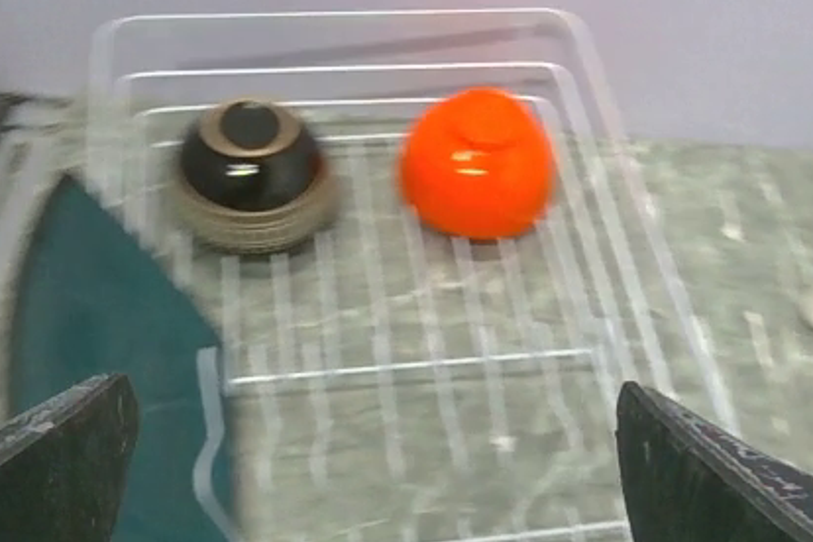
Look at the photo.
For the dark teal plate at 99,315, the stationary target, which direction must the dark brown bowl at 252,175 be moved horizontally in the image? left
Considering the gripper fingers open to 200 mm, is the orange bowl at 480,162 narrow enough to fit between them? yes
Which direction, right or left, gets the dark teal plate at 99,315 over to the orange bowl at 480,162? right
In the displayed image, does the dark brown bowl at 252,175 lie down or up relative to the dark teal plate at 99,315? up
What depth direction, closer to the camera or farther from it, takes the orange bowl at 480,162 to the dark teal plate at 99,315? closer
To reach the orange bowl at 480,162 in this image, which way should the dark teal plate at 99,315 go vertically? up
